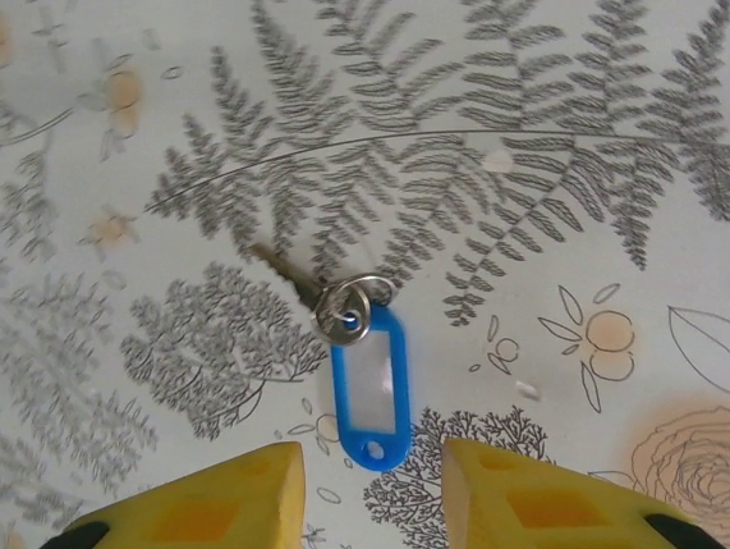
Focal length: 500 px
Point (x=113, y=54) appears at a camera distance of 15.3 cm.
From the viewpoint, the blue plastic-tagged key at (x=367, y=390) is farther than the fern-print tablecloth at (x=570, y=161) by approximately 2.5 cm.
The distance from the camera to point (x=197, y=453) is 16.7 cm.
The direct distance between point (x=31, y=90) and the fern-print tablecloth at (x=570, y=161) works out to 17.2 cm.
The photo places point (x=508, y=269) at a depth of 12.4 cm.
